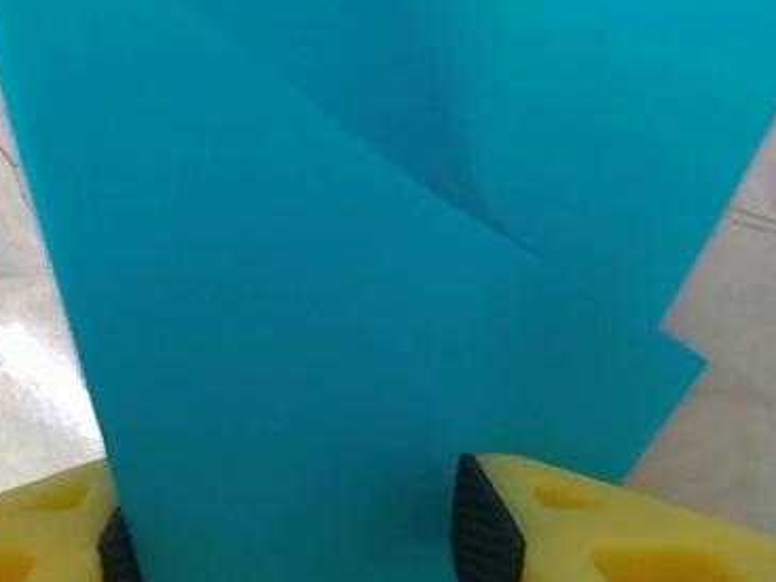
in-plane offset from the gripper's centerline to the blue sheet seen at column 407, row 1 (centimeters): 1.0 to the right, 5.0 up
